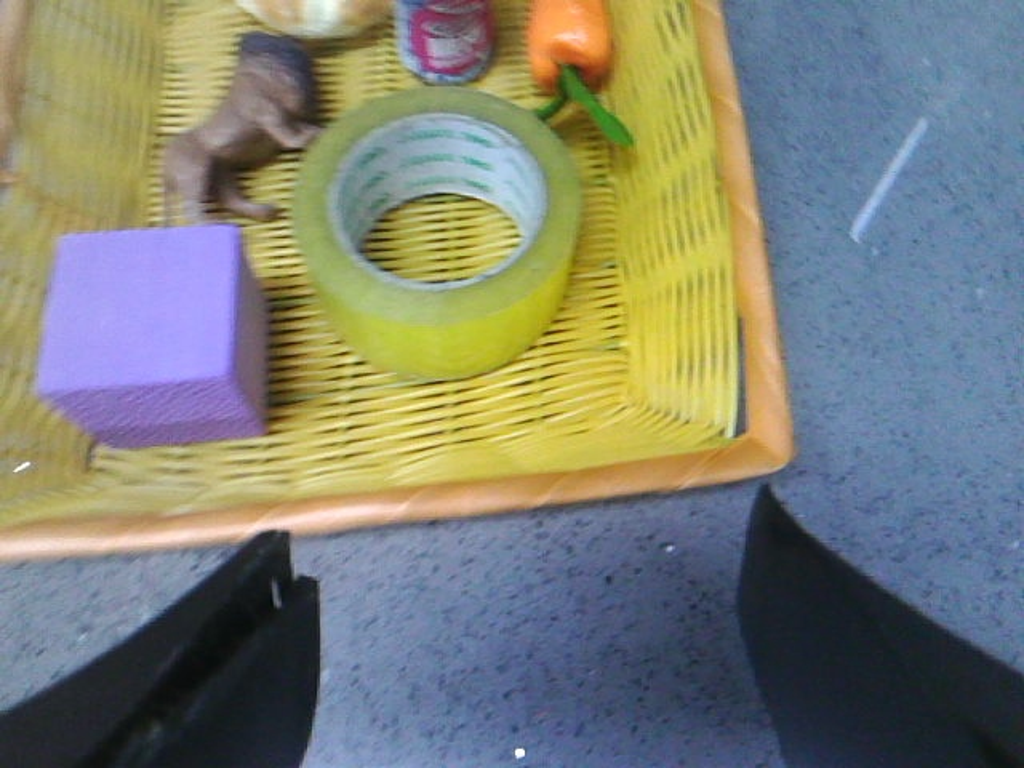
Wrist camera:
In image terms, which way, right or left, should the gripper shift to go from the purple sponge block at (154, 324) over to the tape roll?
(A) left
(B) right
Answer: (B) right
From the camera's viewpoint, would 'go right of the purple sponge block at (154, 324)' be a good hint for finding the tape roll?
(A) yes
(B) no
Answer: (A) yes
